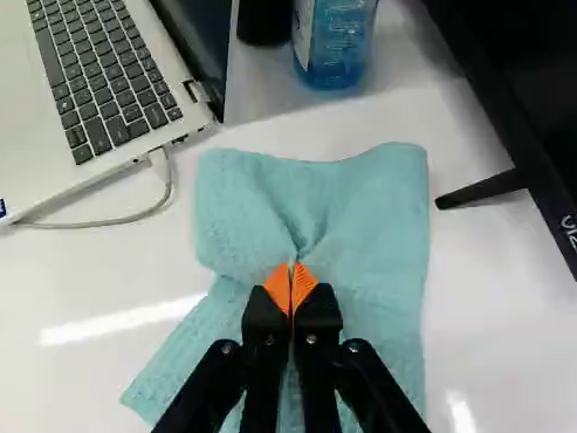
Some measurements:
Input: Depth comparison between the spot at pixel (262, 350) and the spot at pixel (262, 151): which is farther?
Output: The spot at pixel (262, 151)
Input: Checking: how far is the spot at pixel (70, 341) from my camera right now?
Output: About 0.201 metres
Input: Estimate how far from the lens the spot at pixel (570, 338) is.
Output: About 0.193 metres
